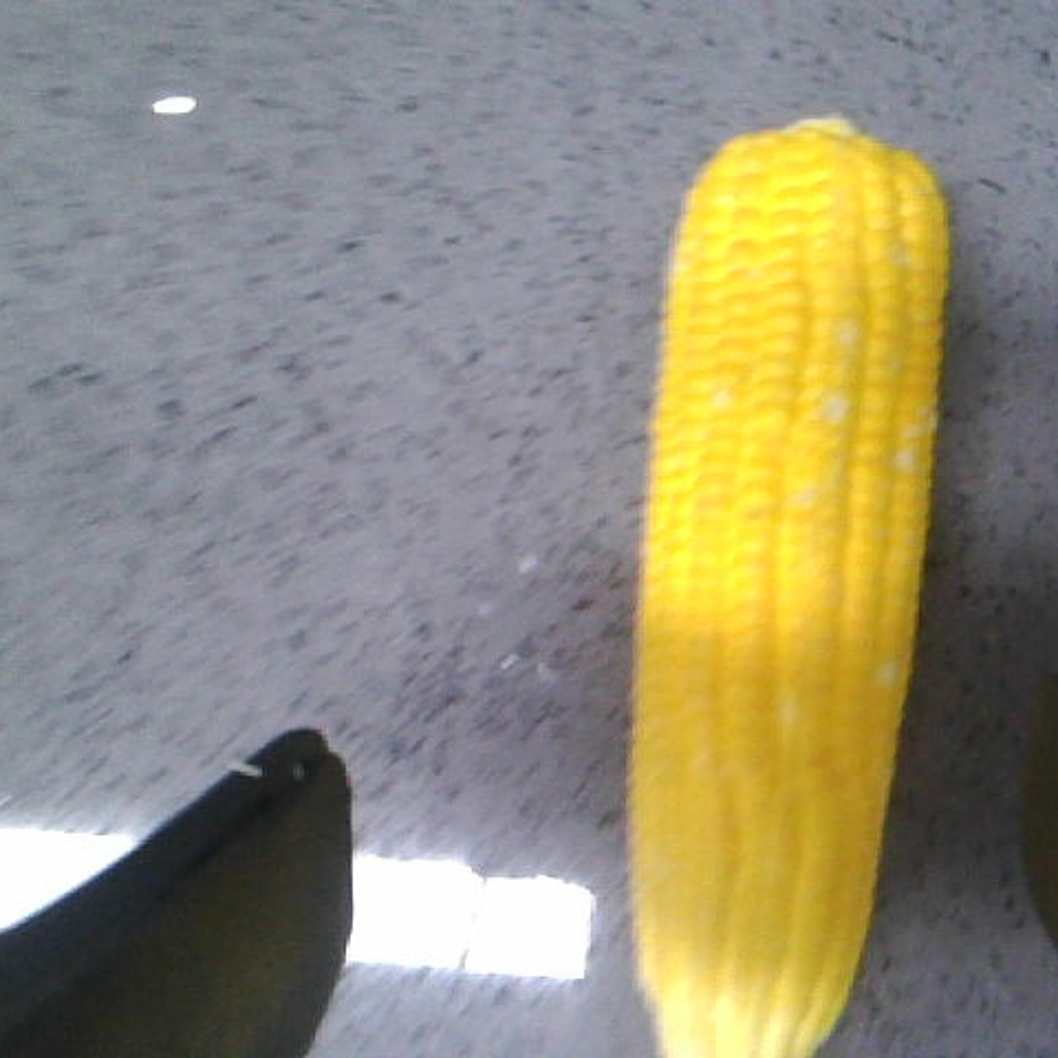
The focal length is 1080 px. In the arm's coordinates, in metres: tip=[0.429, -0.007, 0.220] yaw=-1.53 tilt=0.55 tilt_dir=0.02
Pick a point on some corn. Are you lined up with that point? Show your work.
Corn: at (801, 342)
Going straight down, the gripper lands at: (695, 772)
Error right in the image ≈ 0.019 m
Error up in the image ≈ 0.069 m
Image right, in the arm's axes = (cos(yaw), sin(yaw)) = (cos(-1.53), sin(-1.53)) = (0.041, -0.999)
Image up, in the arm's axes = (-sin(yaw), cos(yaw)) = (0.999, 0.041)
Move = error right × image right + error up × image up = 0.019 × (0.041, -0.999) + 0.069 × (0.999, 0.041) = (0.070, -0.016) m
Target = tip + move = (0.429, -0.007) + (0.070, -0.016) = (0.499, -0.023) m
Distance to move = √(0.070² + (-0.016)²) = 0.072 m
Lined up (within 0.02 m)? 0.072 ≥ 0.02, so no
